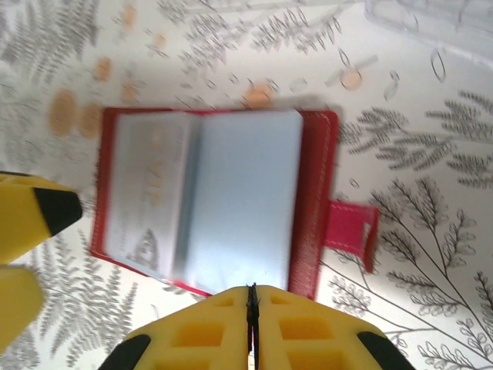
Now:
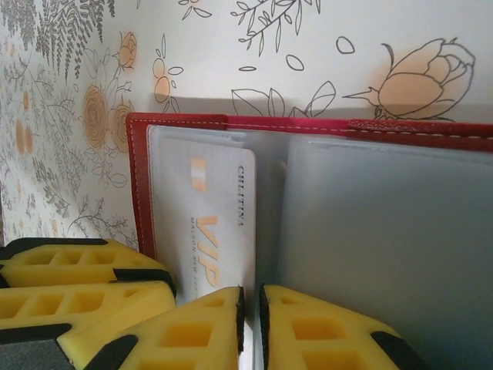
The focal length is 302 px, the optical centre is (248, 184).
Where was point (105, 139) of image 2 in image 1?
[71, 129]
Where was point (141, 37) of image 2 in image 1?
[116, 62]
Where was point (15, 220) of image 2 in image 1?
out of view
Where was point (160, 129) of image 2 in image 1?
[127, 115]
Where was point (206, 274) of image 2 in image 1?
[150, 200]
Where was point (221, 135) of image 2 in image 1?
[170, 115]
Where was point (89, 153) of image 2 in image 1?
[51, 141]
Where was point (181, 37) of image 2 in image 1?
[146, 65]
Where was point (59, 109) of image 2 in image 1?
[20, 107]
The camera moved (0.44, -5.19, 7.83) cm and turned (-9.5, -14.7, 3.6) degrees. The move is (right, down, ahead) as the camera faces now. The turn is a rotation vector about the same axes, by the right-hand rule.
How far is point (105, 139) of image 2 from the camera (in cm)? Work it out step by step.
Match in image 1: (71, 129)
Lens distortion: small
Corrected for the turn = (71, 129) rotated by (9.5, 14.7, -3.6) degrees = (154, 92)
Parallax in x = 154 - 105 = 49 px
Pixels from centre = 154 - 248 = -94 px
Depth = (focal length * move right - pixels from centre * move ahead) / parallax = (302 * 0.44 - (-94) * 7.83) / 49 = (132.88 - (-736.02)) / 49 = 868.9 / 49 = 17.7 cm
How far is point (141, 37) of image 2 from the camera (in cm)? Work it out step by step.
Match in image 1: (116, 62)
Lens distortion: small
Corrected for the turn = (116, 62) rotated by (9.5, 14.7, -3.6) degrees = (185, 18)
Parallax in x = 185 - 141 = 44 px
Pixels from centre = 185 - 248 = -63 px
Depth = (focal length * move right - pixels from centre * move ahead) / parallax = (302 * 0.44 - (-63) * 7.83) / 44 = (132.88 - (-493.29)) / 44 = 626.17 / 44 = 14.2 cm
